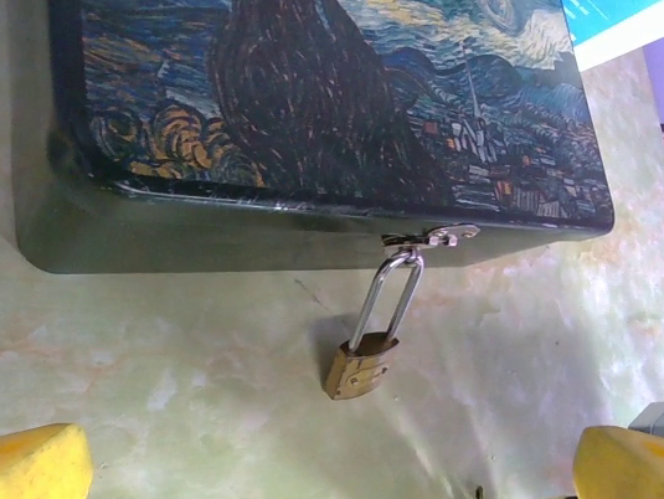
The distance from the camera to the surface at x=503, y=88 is 19.9 cm.
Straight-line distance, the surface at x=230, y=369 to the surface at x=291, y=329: 3.3 cm.
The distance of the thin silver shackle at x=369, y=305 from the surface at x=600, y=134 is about 41.0 cm.
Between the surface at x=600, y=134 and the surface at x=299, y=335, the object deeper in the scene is the surface at x=600, y=134.
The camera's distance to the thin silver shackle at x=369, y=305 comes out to 19.2 cm.
